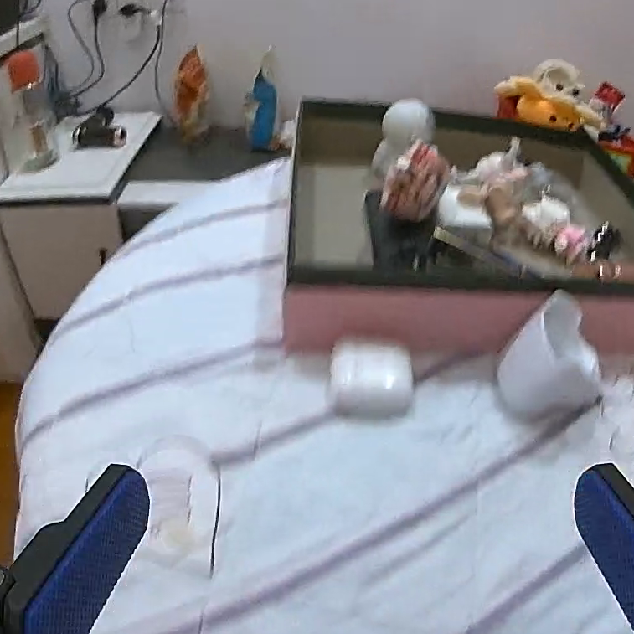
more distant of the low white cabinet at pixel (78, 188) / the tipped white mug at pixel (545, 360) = The low white cabinet
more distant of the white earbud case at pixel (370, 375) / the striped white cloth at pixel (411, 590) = The white earbud case
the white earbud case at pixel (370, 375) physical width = 42 mm
